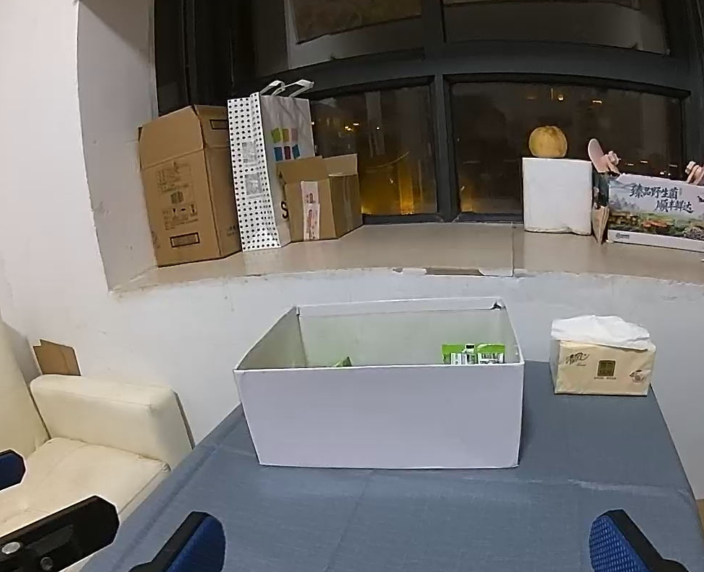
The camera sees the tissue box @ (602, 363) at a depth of 492 millimetres.
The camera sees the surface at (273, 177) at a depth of 1080 millimetres.
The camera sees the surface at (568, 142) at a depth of 1068 millimetres.
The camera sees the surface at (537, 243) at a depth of 855 millimetres.
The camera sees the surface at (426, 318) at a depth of 587 millimetres.
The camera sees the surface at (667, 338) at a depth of 590 millimetres.
